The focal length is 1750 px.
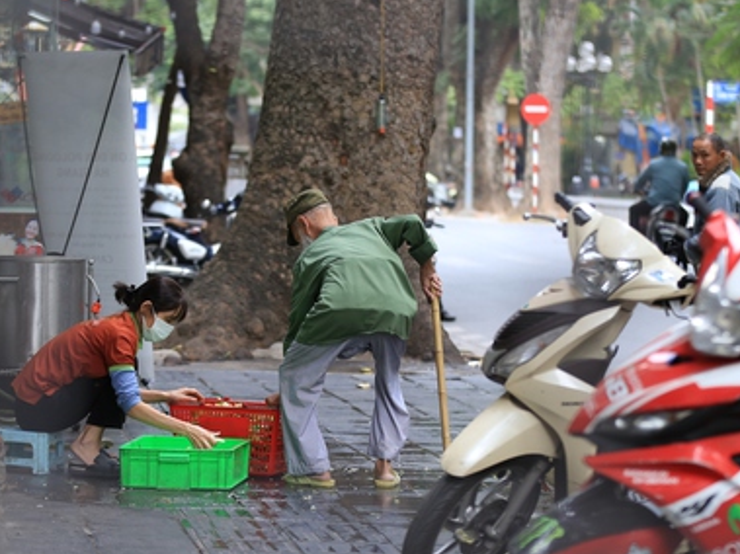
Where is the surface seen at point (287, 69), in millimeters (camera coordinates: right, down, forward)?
(-606, -1536, 12911)

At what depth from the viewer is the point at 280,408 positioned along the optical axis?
8.02 meters

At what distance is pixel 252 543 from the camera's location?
6.73m

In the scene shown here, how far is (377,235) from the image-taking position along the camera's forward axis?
317 inches

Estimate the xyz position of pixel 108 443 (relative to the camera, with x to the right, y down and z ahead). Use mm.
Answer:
(-1327, 847, 8854)

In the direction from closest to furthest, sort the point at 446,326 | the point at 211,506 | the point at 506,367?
the point at 506,367
the point at 211,506
the point at 446,326

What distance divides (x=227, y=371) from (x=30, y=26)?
4453 millimetres

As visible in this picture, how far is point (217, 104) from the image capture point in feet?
70.2

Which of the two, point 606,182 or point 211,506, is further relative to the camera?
point 606,182

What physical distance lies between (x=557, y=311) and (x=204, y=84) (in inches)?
621

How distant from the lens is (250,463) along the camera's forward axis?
8125 millimetres

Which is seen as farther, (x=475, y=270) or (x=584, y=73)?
(x=584, y=73)

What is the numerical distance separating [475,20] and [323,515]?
3930 cm

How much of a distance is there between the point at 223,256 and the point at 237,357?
81cm

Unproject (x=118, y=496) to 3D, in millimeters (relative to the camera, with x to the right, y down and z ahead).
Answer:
(-1097, 957, 7606)

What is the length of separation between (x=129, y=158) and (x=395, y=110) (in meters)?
2.44

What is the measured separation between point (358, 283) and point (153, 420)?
42.4 inches

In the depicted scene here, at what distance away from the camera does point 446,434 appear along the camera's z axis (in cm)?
790

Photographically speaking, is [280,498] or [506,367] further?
[280,498]

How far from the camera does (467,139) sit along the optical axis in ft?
151

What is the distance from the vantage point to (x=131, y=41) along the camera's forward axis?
2073 centimetres

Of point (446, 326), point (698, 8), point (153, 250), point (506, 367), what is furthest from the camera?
point (698, 8)

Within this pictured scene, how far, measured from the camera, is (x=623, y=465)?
396cm
